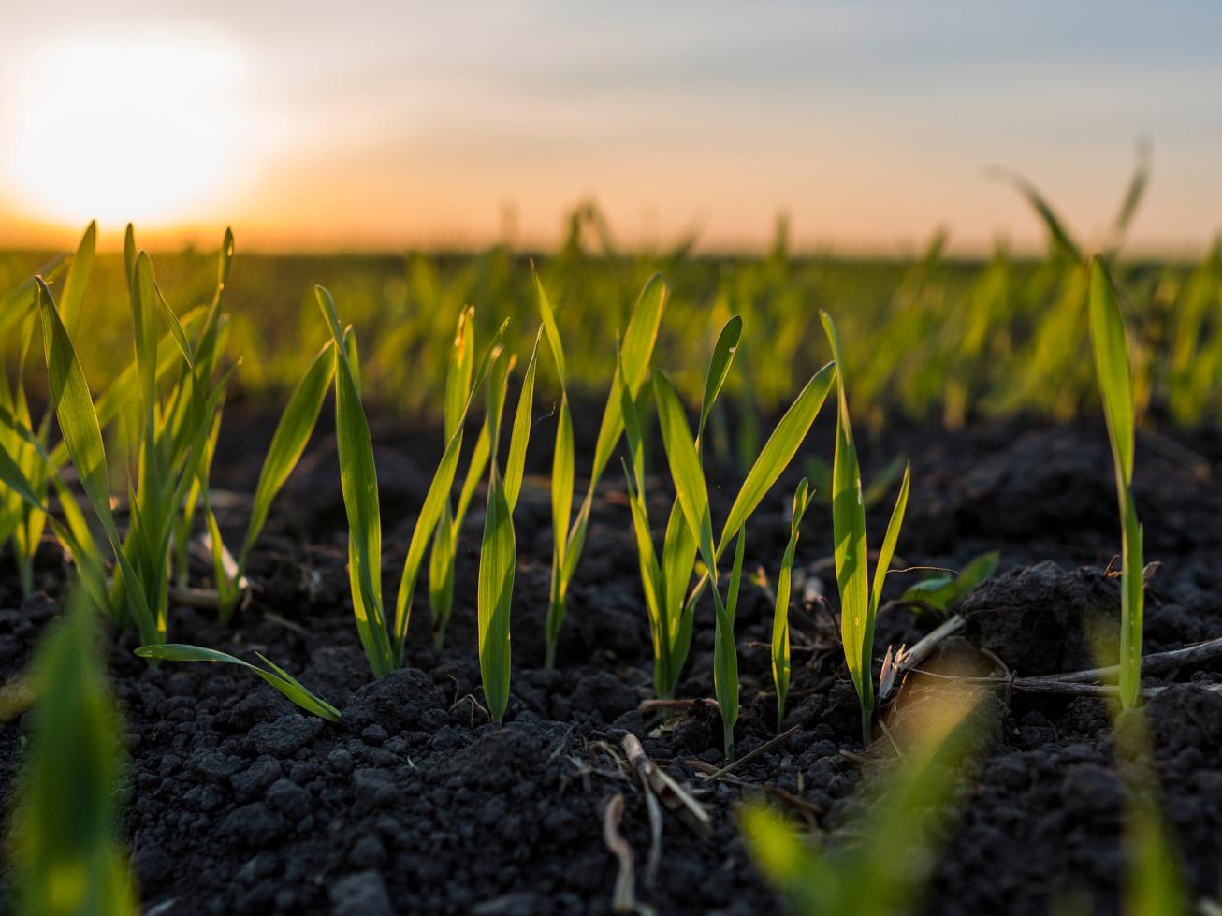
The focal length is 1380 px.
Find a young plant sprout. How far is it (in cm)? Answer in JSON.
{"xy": [1121, 450], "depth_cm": 32.2}
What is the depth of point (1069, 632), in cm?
41.4
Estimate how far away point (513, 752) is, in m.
0.360
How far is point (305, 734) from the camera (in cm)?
39.5
